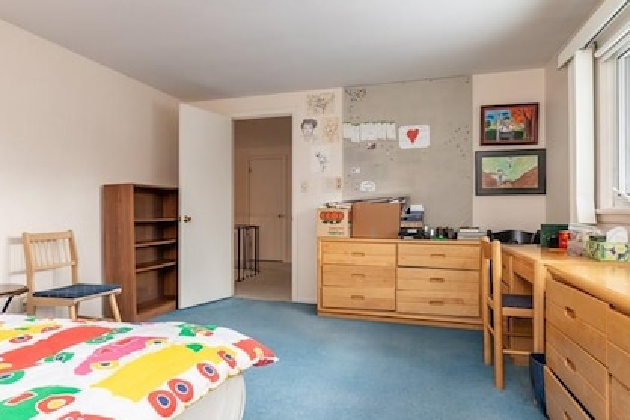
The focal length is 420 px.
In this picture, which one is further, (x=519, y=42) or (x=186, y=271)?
(x=186, y=271)

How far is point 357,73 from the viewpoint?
3.79 meters

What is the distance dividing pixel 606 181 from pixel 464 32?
1.31m

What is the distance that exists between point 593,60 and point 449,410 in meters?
2.32

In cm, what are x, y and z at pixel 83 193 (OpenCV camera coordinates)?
(-191, -14, 329)

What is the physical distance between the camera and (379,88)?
13.7 feet

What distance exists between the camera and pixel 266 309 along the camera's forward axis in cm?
405

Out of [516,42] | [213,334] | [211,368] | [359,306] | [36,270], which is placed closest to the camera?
[211,368]

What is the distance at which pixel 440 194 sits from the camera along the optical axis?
13.3 ft

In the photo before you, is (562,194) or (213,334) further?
(562,194)

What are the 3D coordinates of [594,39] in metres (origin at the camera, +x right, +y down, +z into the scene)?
(1.69, -1.04, 2.72)

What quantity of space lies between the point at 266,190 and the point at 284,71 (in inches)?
152

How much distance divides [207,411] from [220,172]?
3.46 meters

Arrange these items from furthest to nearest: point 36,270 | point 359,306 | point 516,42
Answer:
point 359,306, point 516,42, point 36,270

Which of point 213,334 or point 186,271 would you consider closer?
point 213,334

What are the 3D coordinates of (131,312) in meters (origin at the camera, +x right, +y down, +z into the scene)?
(-1.55, 0.86, 3.41)

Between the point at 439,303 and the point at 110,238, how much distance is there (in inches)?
112

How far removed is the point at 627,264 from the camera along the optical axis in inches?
82.4

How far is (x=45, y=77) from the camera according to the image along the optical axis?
9.48 feet

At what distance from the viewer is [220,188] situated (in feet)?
14.5

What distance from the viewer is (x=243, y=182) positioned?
7.49 m

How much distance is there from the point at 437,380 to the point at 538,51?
2.60m

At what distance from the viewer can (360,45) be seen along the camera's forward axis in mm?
3142
